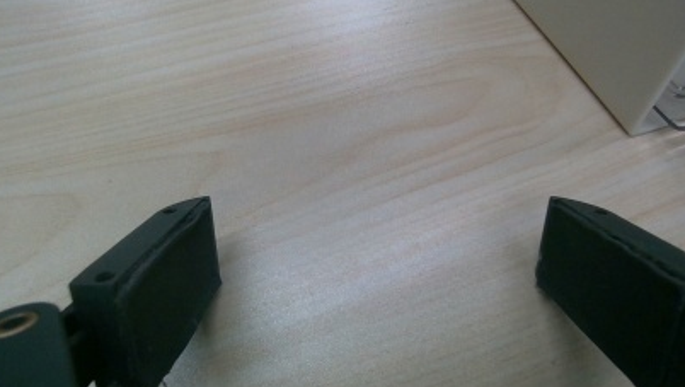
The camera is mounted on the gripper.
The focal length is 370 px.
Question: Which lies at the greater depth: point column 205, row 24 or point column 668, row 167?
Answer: point column 205, row 24

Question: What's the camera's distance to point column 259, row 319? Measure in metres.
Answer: about 0.096 m

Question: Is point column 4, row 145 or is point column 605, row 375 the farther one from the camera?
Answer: point column 4, row 145

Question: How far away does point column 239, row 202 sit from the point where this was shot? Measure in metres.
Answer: about 0.112 m

